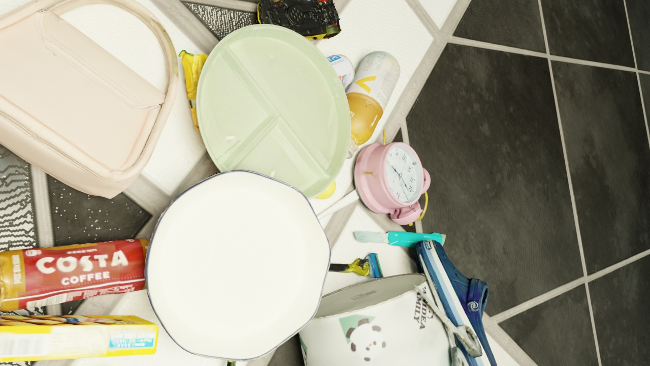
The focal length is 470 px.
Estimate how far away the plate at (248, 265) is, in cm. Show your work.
Opposite edges: (238, 170), (238, 361)
True size across the line of sight ≈ 21.2 cm
Size in the image = 361 - 170 = 191 px
Distance = focal length × true size / size in the image = 470 × 21.2 / 191 = 52.2 cm
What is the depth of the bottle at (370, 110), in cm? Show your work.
Opposite edges: (392, 56), (346, 158)
True size across the line of sight ≈ 17.6 cm
Size in the image = √((392 - 346)² + (158 - 56)²) = 112 px
Distance = focal length × true size / size in the image = 470 × 17.6 / 112 = 73.9 cm
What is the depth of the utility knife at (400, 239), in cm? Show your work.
Opposite edges: (354, 237), (445, 240)
True size across the line of sight ≈ 15.3 cm
Size in the image = √((445 - 354)² + (240 - 237)²) = 91 px
Distance = focal length × true size / size in the image = 470 × 15.3 / 91 = 79.0 cm
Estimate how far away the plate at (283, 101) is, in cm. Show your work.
Opposite edges: (273, 24), (274, 178)
True size across the line of sight ≈ 19.7 cm
Size in the image = √((274 - 273)² + (178 - 24)²) = 154 px
Distance = focal length × true size / size in the image = 470 × 19.7 / 154 = 60.1 cm
